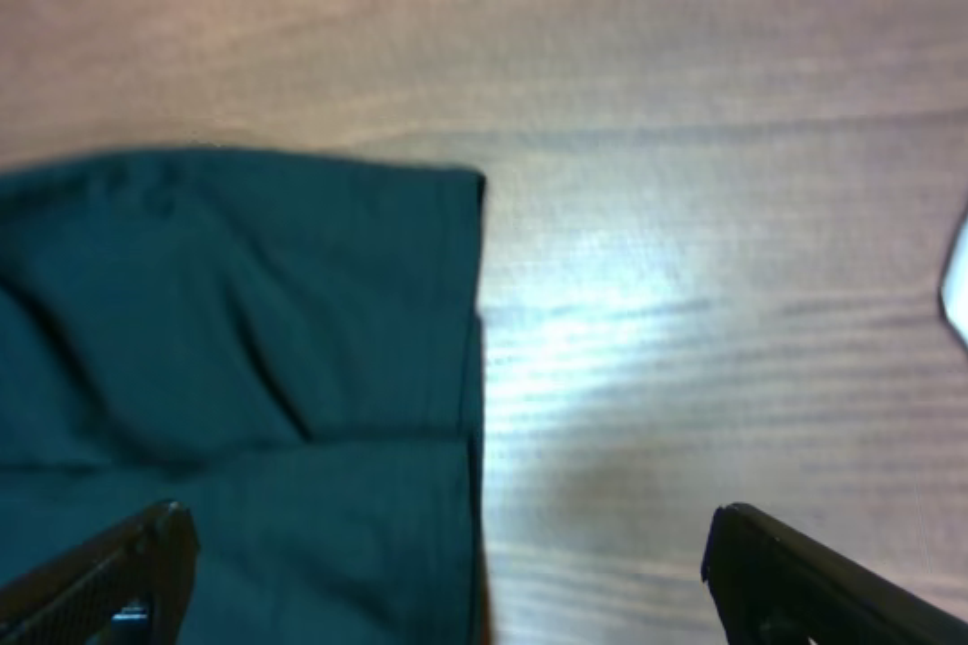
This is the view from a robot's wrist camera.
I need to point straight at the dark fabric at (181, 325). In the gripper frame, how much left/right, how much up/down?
16.2 centimeters to the left, 7.6 centimeters down.
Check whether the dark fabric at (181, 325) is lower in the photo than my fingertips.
No.
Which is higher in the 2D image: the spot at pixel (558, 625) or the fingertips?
The fingertips.
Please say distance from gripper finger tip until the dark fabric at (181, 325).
About 30.1 centimeters.
